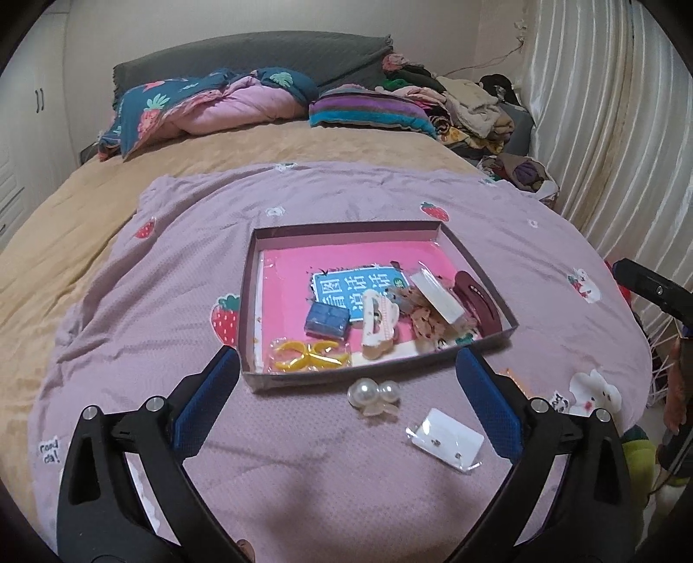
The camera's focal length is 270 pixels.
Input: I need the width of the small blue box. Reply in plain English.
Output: Edge to edge, the small blue box spans 44 millimetres.
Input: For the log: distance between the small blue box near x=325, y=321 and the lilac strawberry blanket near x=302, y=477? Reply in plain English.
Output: The real-world distance between the small blue box near x=325, y=321 and the lilac strawberry blanket near x=302, y=477 is approximately 155 millimetres.
